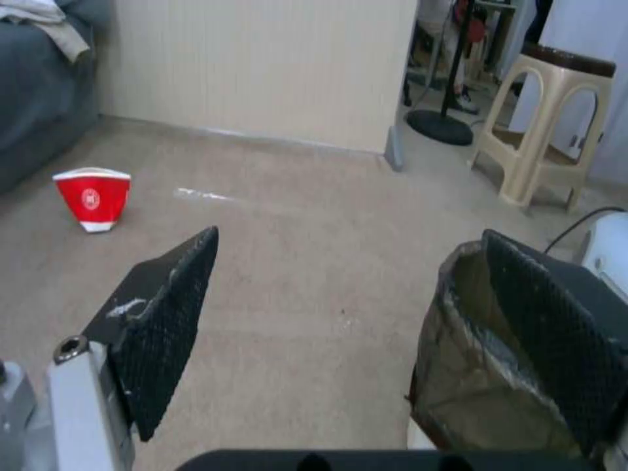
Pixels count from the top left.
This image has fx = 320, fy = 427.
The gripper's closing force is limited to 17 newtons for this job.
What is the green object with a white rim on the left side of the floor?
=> The object with a white rim on the left side of the floor is red rather than green, and it resembles a paper container.
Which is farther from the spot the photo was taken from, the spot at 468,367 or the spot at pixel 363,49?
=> The spot at pixel 363,49
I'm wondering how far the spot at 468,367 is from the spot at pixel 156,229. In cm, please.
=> Approx. 72.8 cm
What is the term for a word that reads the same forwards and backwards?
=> A palindrome.
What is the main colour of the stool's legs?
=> The stool's legs are beige.
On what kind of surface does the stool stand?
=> A plain indoor floor.
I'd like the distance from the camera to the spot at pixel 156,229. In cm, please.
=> Approx. 80.3 cm
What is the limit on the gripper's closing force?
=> 17 newtons.
